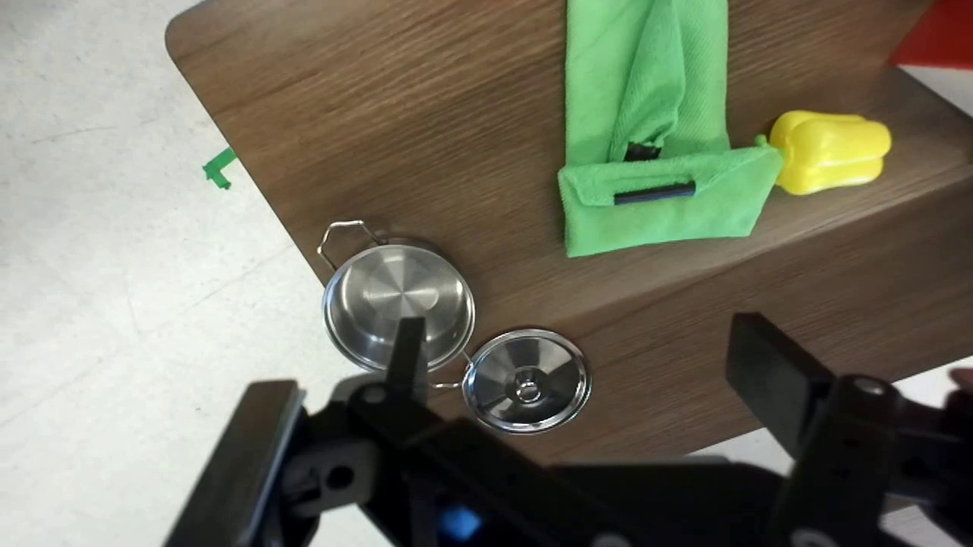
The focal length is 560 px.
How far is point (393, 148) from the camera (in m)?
0.340
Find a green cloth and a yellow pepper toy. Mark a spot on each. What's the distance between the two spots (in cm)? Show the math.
Green cloth: at (649, 109), depth ≈ 30.5 cm
Yellow pepper toy: at (828, 152), depth ≈ 30.1 cm
Offset across the image ≈ 9.8 cm
Depth offset = 30.5 - 30.1 = 0.4 cm
Distance = √(offset across the image² + depth offset²) = √(9.8² + 0.4²) = 9.8 cm
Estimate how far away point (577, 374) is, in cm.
42.3
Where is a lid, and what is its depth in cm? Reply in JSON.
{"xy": [527, 381], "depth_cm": 42.4}
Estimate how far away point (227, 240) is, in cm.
108.8
